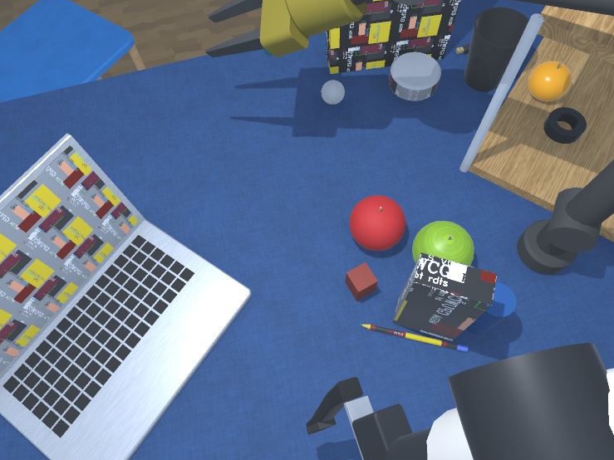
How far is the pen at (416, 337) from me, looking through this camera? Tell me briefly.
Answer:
632 mm.
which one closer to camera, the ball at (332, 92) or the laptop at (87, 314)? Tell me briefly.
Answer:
the laptop
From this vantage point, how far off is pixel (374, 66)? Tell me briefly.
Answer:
Close to 842 mm.
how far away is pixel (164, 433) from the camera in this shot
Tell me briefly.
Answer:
Approximately 598 mm.
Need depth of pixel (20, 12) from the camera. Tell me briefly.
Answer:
I'd say 2296 mm.
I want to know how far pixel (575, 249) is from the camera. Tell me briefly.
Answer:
The camera is 594 mm from pixel (575, 249).
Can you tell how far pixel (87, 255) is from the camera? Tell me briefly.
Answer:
Somewhere near 655 mm.
